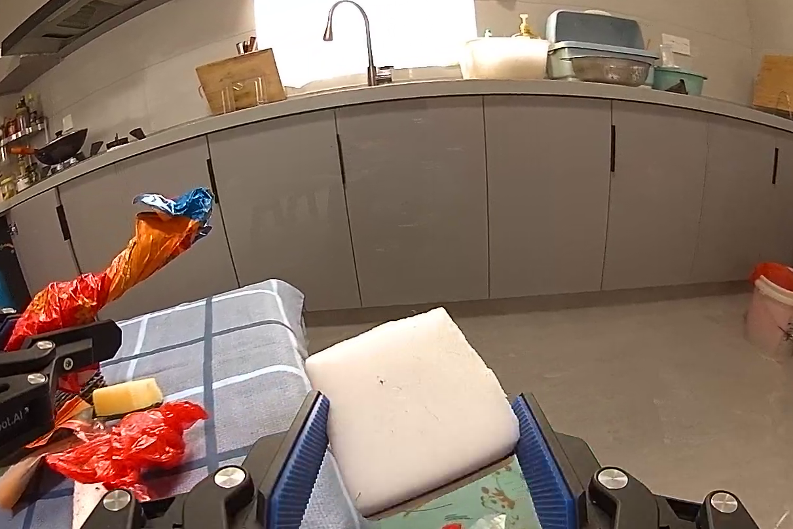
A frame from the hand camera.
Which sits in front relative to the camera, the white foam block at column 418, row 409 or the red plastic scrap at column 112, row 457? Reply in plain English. It looks like the white foam block is nearer.
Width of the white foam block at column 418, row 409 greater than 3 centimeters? Yes
